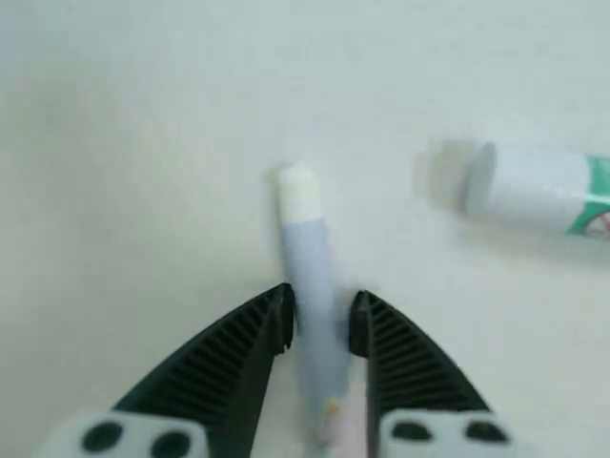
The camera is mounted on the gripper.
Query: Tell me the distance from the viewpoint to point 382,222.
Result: around 13.1 centimetres
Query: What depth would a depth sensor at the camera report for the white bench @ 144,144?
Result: around 13.6 centimetres
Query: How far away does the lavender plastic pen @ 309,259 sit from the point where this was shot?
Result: around 13.3 centimetres
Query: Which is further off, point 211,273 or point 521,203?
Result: point 211,273
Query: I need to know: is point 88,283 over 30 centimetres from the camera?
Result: nope
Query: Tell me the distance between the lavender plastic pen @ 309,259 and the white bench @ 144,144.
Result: around 6.3 centimetres
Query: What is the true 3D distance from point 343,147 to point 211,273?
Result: around 5.8 centimetres
